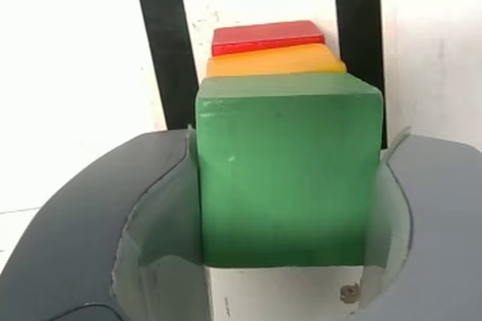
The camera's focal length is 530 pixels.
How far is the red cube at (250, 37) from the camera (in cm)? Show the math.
Physical size ≈ 4.2 cm
Edge pixels: (211, 42), (318, 29)
Size in the image = √((318 − 211)² + (42 − 29)²) = 108 px
Distance from the camera = focal length × physical size ÷ size in the image = 530 × 4.2 ÷ 108 = 20.6 cm
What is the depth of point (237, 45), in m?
0.187
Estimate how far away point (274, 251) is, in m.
0.112
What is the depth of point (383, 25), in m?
0.218
